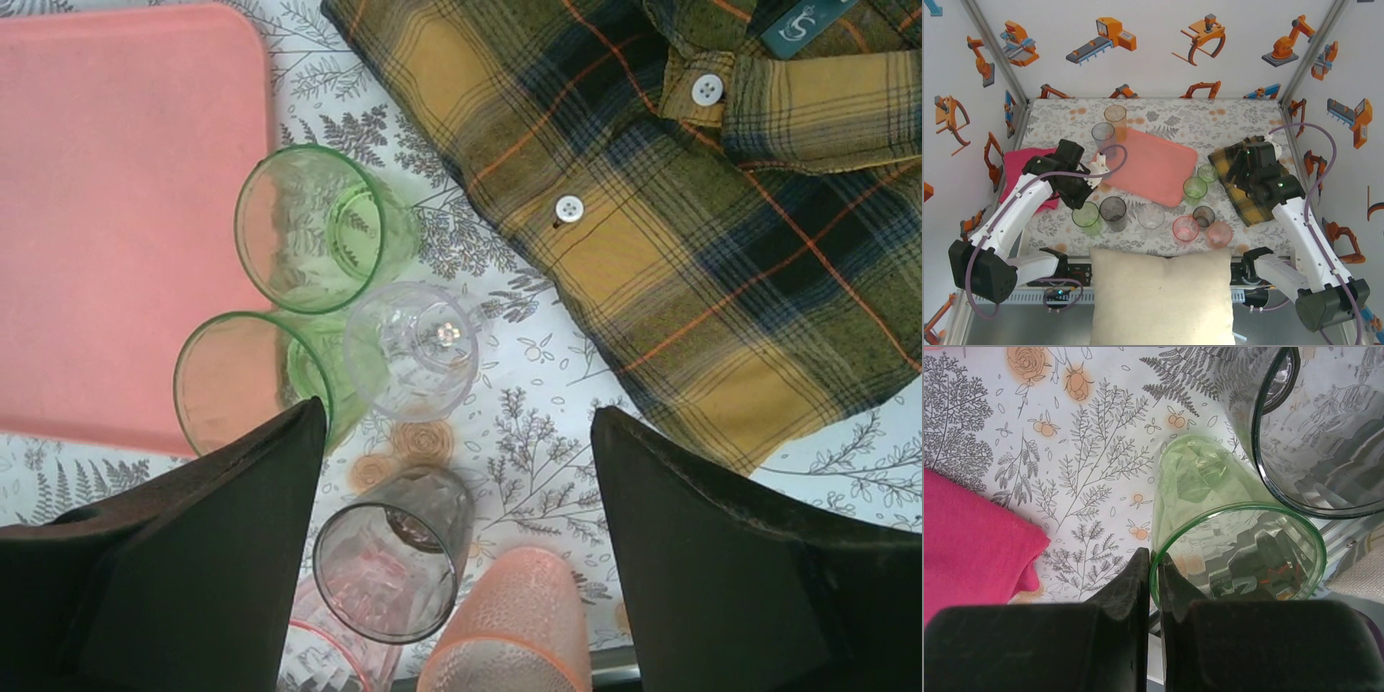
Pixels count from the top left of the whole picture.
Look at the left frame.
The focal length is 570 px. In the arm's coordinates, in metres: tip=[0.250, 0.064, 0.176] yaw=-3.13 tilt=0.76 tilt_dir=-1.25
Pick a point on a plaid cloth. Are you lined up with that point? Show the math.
Plaid cloth: at (692, 216)
Going straight down, the gripper lands at: (547, 333)
Offset right in the picture ≈ 0.068 m
Offset up in the picture ≈ 0.058 m
Picture right, in the arm's axes = (cos(yaw), sin(yaw)) = (cos(-3.13), sin(-3.13)) = (-1.000, -0.012)
Picture up, in the arm's axes = (-sin(yaw), cos(yaw)) = (0.012, -1.000)
Move = offset right × picture right + offset up × picture up = 0.068 × (-1.000, -0.012) + 0.058 × (0.012, -1.000) = (-0.067, -0.059) m
New position = tip + move = (0.250, 0.064) + (-0.067, -0.059) = (0.183, 0.005) m
Distance to move = √((-0.067)² + (-0.059)²) = 0.089 m
Lined up (within 0.02 m)? 0.089 ≥ 0.02, so no
